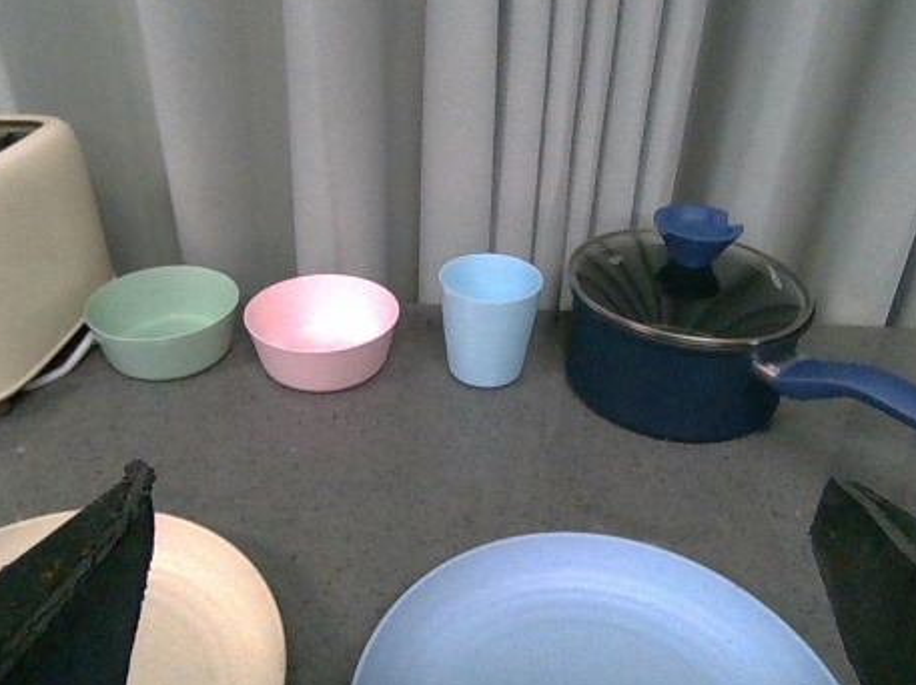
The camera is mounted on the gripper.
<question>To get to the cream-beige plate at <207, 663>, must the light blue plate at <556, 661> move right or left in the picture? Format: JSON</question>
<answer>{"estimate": "left"}</answer>
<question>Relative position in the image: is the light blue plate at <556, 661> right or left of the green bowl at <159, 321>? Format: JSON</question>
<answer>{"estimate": "right"}</answer>
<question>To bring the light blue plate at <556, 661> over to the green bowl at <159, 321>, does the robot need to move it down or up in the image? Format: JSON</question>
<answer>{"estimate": "up"}</answer>
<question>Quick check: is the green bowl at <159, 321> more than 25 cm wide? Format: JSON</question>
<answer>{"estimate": false}</answer>
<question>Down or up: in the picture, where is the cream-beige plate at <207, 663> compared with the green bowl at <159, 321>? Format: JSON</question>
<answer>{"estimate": "down"}</answer>
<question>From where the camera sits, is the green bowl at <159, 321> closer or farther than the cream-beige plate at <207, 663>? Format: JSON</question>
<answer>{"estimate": "farther"}</answer>
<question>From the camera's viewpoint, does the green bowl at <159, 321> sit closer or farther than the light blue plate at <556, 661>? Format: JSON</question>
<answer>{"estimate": "farther"}</answer>
